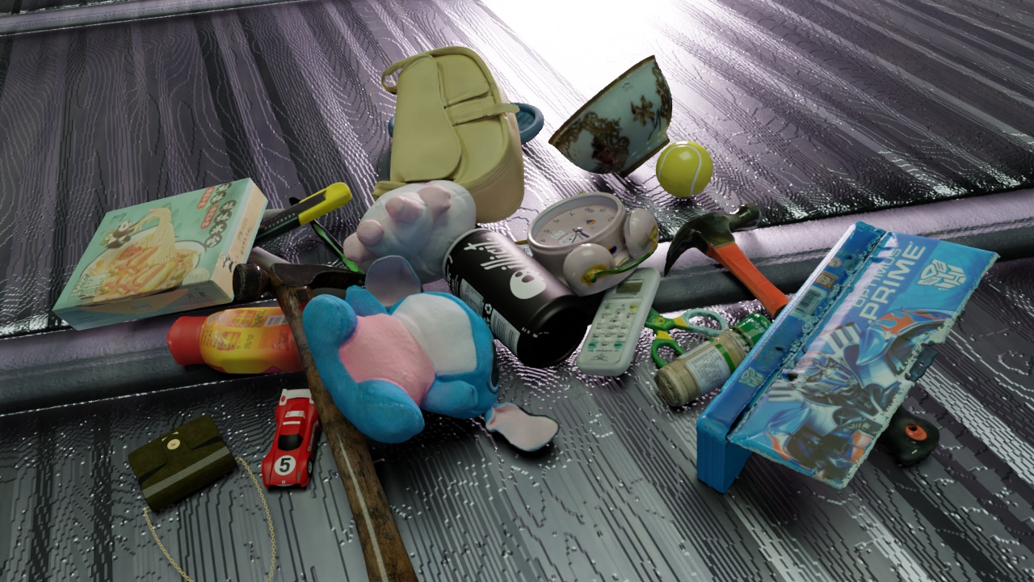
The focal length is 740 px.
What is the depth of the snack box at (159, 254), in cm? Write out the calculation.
Edges: (53, 310), (266, 199)
True span ≈ 25.2 cm
Span in the image = √((266 - 53)² + (310 - 199)²) = 240 px
Depth = focal length × true span / span in the image = 740 × 25.2 / 240 = 77.7 cm
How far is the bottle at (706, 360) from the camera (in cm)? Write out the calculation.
Edges: (658, 391), (770, 324)
True span ≈ 11.4 cm
Span in the image = √((770 - 658)² + (391 - 324)²) = 131 px
Depth = focal length × true span / span in the image = 740 × 11.4 / 131 = 64.4 cm
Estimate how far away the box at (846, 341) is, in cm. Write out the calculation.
Edges: (904, 233), (724, 492)
True span ≈ 24.4 cm
Span in the image = √((904 - 724)² + (492 - 233)²) = 315 px
Depth = focal length × true span / span in the image = 740 × 24.4 / 315 = 57.3 cm
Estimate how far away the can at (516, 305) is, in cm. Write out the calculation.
Edges: (454, 242), (573, 352)
True span ≈ 15.5 cm
Span in the image = √((573 - 454)² + (352 - 242)²) = 162 px
Depth = focal length × true span / span in the image = 740 × 15.5 / 162 = 70.8 cm
